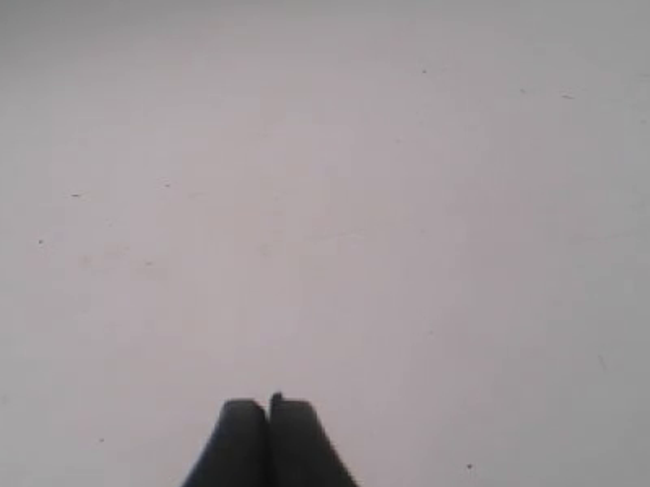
Prompt: Taking depth into account, what's the distance between point (567, 189) and point (78, 478)?
Response: 230 mm

Prompt: Please tell me whether point (78, 478) or point (145, 304) is farther from the camera.
Response: point (145, 304)

Prompt: Relative to the camera, is point (572, 146) nearer than point (377, 333)? Return a boolean.
Response: false

Prompt: Measure how far point (413, 265) and point (138, 247) are from each other.
Response: 115 mm

